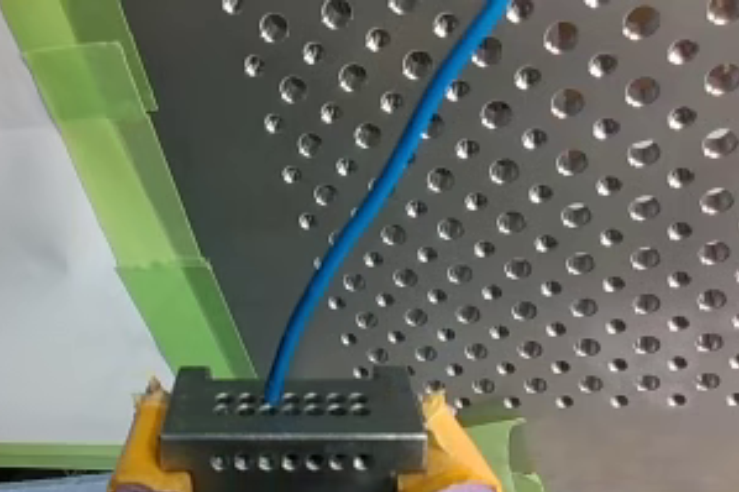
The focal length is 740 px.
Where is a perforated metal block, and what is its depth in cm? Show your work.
Pixel: (322, 446)
Endpoints: (161, 433), (423, 433)
Span in pixels = 423 - 161 = 262 px
Physical span ≈ 3.8 cm
Distance = focal length · physical span / span in pixels = 740 · 3.8 / 262 = 10.7 cm
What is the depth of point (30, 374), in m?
0.401
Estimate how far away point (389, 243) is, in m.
0.275
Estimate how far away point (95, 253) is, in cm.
32.0
